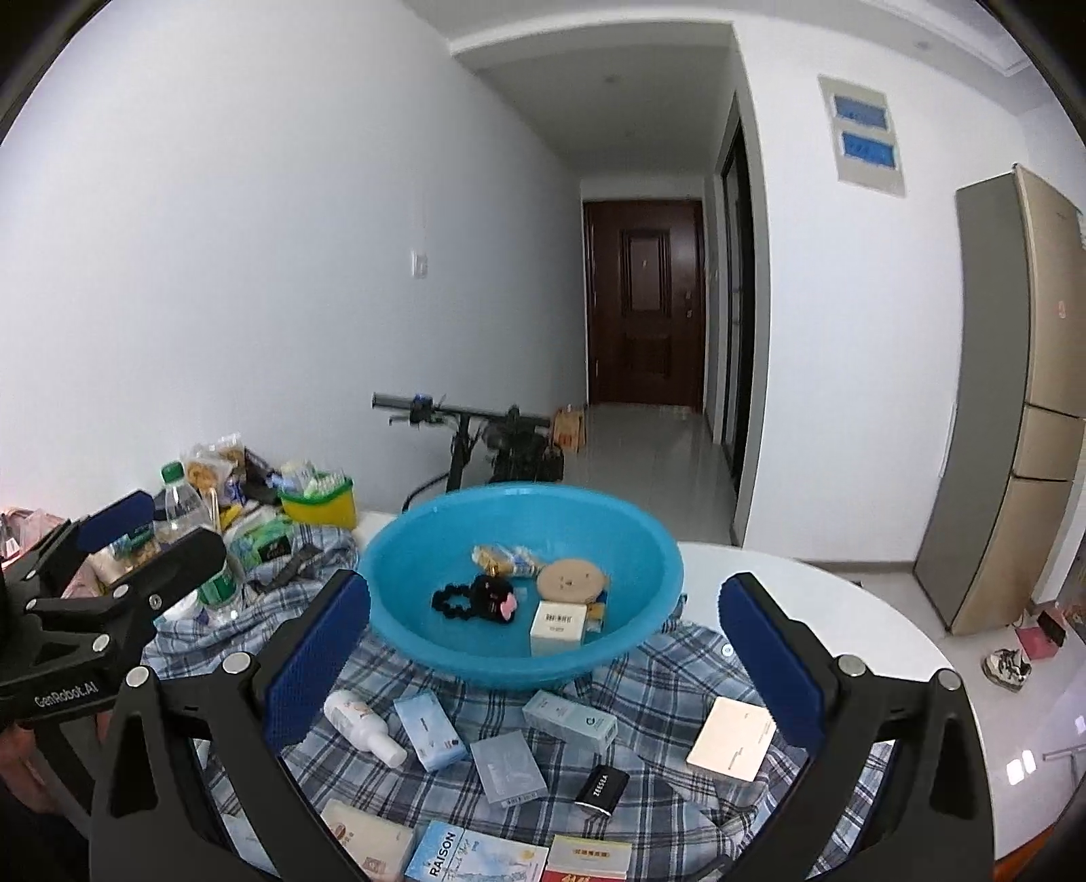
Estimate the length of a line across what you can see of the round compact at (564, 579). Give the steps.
Actual size ~ 8.3 cm
Endpoints: (537, 578), (607, 583)
Apparent size = sqrt((607 - 537)**2 + (583 - 578)**2) = 70 px
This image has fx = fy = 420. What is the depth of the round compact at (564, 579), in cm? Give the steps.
Depth = focal length * actual size / apparent size = 420 * 8.3 / 70 = 49.8 cm
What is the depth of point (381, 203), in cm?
112.1
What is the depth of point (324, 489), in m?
0.612
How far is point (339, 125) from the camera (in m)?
0.842
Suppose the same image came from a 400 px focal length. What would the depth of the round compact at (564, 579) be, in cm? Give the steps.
Depth = focal length * actual size / apparent size = 400 * 8.3 / 70 = 47.4 cm
